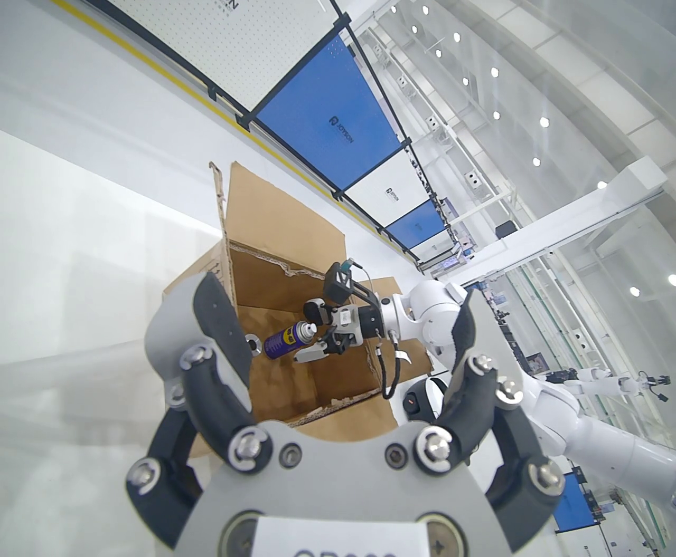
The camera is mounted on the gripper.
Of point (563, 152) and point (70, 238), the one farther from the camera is point (563, 152).
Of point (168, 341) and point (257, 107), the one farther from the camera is point (257, 107).
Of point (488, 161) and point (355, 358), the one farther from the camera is point (488, 161).
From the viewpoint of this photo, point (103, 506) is 22.7 centimetres away.
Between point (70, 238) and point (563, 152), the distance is 685.1 centimetres.
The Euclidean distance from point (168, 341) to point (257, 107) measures 250.9 centimetres.
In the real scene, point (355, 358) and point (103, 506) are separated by 38.8 centimetres, point to point.
